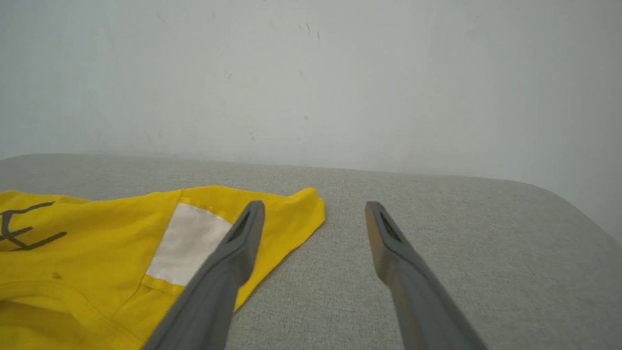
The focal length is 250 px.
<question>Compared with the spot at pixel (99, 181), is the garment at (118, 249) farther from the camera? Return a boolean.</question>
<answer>false</answer>
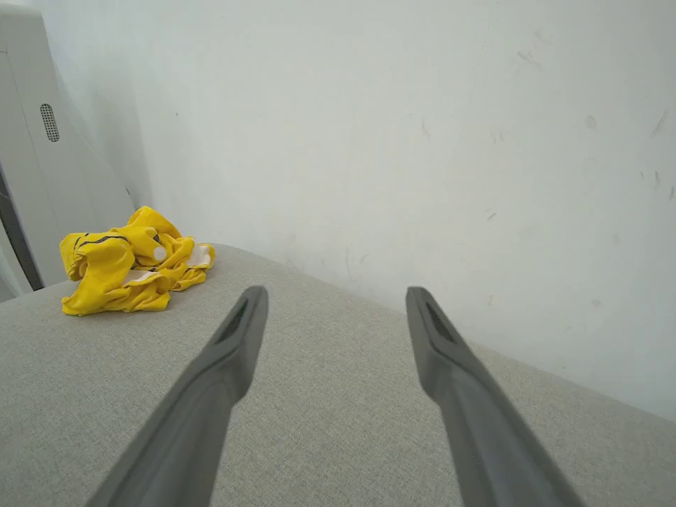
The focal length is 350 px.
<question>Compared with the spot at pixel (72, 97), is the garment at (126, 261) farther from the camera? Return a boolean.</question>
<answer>false</answer>
